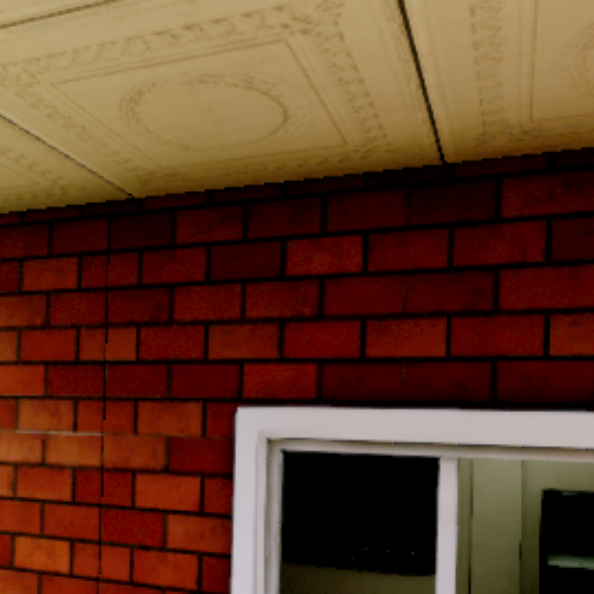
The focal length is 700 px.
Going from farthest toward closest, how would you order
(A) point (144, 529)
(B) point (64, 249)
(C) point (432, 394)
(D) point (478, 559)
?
(D) point (478, 559) → (B) point (64, 249) → (A) point (144, 529) → (C) point (432, 394)

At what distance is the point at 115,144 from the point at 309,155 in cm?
54

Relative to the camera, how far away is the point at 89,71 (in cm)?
159

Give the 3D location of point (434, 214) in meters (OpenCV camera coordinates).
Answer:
(0.38, -0.21, 2.14)

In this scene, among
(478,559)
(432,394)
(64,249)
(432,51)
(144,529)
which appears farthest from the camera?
(478,559)

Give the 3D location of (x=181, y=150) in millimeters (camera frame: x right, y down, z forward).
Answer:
(-331, -389, 2033)

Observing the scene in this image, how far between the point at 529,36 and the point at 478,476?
12.0ft

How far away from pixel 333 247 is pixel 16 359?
3.97 ft

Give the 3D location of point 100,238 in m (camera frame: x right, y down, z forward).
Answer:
(-0.69, -0.19, 2.45)

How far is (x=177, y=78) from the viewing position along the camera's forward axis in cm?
163

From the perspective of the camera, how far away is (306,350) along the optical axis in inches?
85.3

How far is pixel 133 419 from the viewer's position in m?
2.29

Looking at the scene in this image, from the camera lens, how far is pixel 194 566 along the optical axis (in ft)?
7.01

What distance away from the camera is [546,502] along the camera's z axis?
421 centimetres

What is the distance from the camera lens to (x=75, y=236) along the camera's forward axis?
2.48m

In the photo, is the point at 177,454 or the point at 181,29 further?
the point at 177,454

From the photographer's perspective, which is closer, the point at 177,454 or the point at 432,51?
the point at 432,51

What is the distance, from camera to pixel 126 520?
2234 mm

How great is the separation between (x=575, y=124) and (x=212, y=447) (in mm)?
1326

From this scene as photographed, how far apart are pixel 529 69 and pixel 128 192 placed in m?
1.28

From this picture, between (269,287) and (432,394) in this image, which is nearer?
(432,394)

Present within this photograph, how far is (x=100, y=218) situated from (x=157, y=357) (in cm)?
54

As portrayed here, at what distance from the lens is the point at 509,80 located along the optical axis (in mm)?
1675
